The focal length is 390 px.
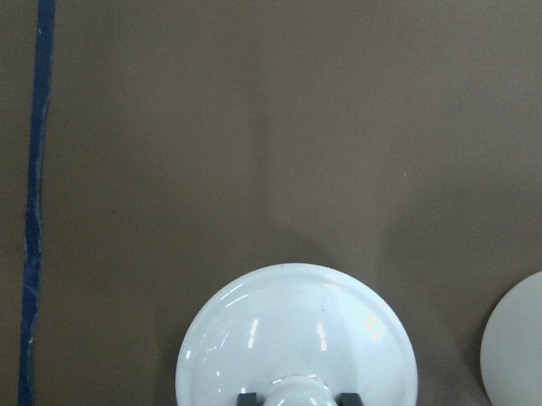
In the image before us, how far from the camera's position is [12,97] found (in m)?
0.212

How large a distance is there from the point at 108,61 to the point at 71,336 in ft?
0.492

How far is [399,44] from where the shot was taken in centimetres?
21.1

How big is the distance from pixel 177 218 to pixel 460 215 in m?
0.152

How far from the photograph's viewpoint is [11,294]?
0.212 metres

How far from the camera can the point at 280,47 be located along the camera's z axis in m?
0.212

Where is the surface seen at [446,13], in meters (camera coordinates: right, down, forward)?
(0.095, -0.103, 0.211)

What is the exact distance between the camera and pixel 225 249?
0.691ft

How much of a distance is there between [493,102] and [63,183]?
0.235m

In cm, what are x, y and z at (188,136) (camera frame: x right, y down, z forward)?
(-4.4, -3.7, 21.1)

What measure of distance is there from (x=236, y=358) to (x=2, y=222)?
14.8 centimetres

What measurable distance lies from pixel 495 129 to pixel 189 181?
16.7cm

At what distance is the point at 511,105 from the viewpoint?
0.210 m

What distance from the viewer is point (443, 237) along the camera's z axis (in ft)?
0.690

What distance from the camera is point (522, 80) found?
8.29 inches

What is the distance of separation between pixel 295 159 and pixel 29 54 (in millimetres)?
155

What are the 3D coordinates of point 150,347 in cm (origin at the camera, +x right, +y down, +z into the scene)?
(-6.5, 7.7, 21.1)

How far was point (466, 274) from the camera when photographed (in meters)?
0.210
